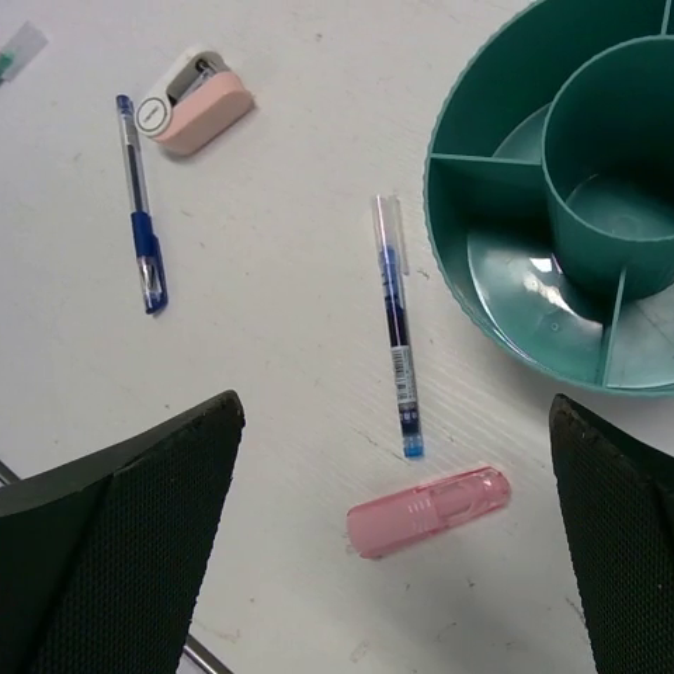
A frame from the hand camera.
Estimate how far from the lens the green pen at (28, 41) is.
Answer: 394 millimeters
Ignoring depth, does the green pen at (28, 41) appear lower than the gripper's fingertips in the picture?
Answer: No
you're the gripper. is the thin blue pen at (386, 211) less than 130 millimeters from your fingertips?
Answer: No
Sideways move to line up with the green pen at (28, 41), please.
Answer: Left 277 millimeters
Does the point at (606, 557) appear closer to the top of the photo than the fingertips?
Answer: No
